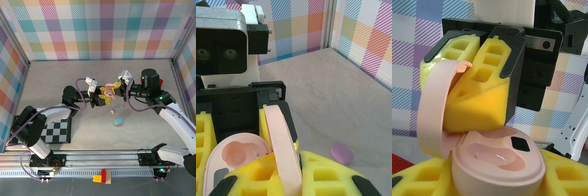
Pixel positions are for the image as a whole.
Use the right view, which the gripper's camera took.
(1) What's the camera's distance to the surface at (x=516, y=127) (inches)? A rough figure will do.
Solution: The surface at (x=516, y=127) appears at a camera distance of 29 inches.
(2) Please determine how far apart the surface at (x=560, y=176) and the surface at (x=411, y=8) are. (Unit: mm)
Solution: The vector from the surface at (x=560, y=176) to the surface at (x=411, y=8) has a length of 679 millimetres.
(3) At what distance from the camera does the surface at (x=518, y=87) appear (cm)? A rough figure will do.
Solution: The distance between the lens and the surface at (x=518, y=87) is 11 centimetres.
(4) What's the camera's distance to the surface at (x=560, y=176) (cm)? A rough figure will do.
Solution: Along the camera's viewing axis, the surface at (x=560, y=176) is 7 centimetres out.
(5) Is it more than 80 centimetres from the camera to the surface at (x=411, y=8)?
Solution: Nope.
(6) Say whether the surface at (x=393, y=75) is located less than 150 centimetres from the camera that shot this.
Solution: Yep.
